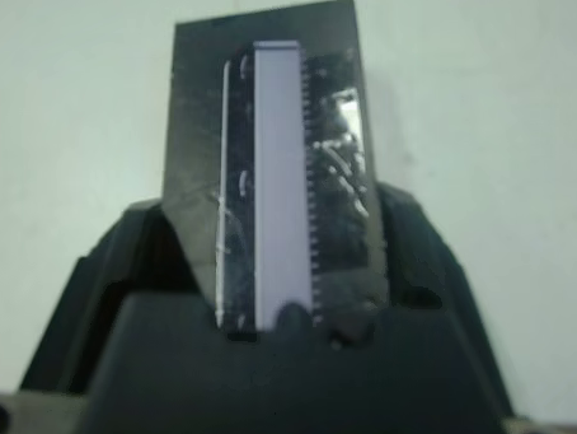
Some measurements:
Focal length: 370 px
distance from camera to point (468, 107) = 0.121 meters.
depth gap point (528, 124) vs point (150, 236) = 0.034 meters.
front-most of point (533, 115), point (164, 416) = Point (164, 416).
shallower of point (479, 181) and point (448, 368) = Point (448, 368).
